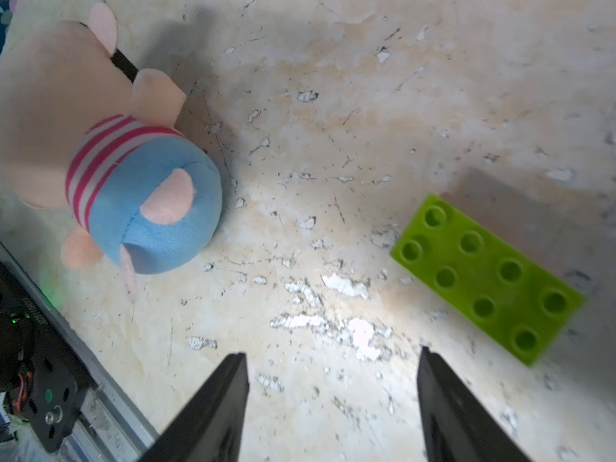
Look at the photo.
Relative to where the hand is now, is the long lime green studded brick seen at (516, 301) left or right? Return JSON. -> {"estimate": "right"}
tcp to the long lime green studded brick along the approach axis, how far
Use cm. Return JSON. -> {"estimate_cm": 2.0}
